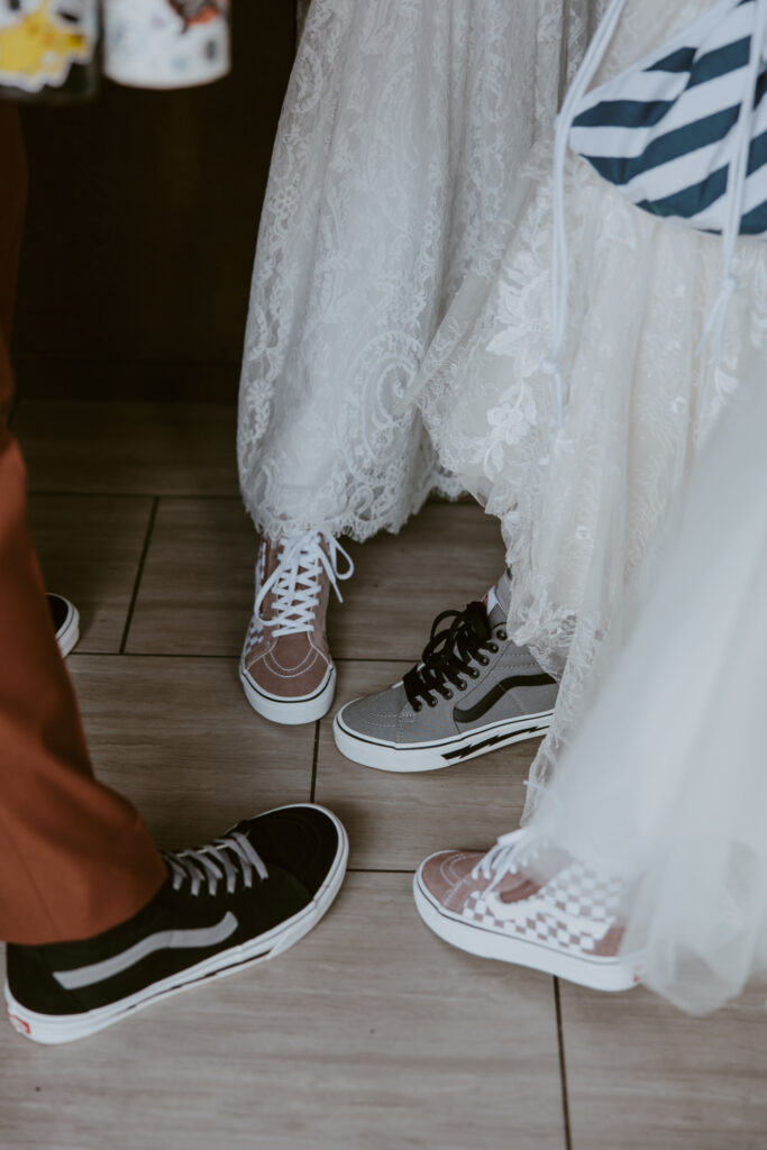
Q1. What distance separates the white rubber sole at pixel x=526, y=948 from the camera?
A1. 1.482 m

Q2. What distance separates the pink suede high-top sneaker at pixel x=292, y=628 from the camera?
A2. 1.751 m

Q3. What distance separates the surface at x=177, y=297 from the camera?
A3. 2.077 m

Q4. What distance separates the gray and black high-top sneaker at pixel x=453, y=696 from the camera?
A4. 1.675 m

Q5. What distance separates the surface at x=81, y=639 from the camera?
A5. 1.801 m

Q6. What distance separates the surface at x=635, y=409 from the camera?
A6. 1.414 m

